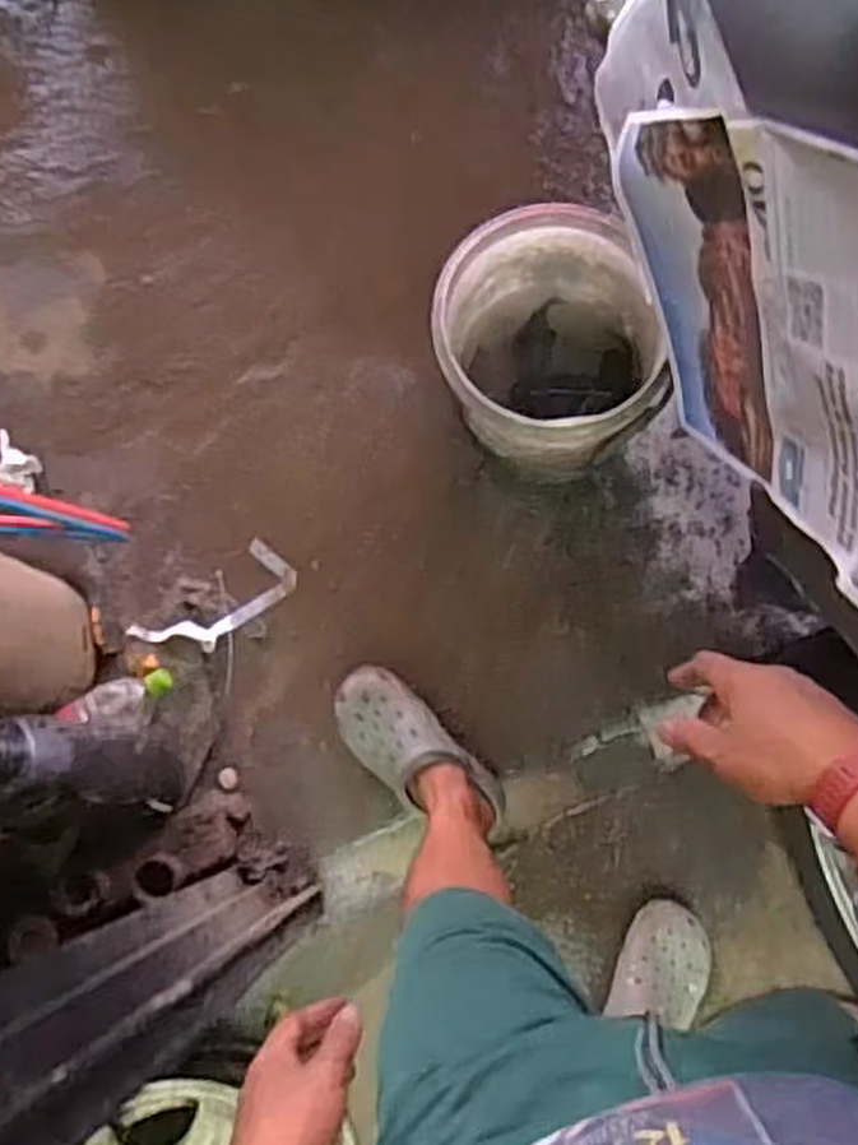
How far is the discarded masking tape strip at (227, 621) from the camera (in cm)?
143.8
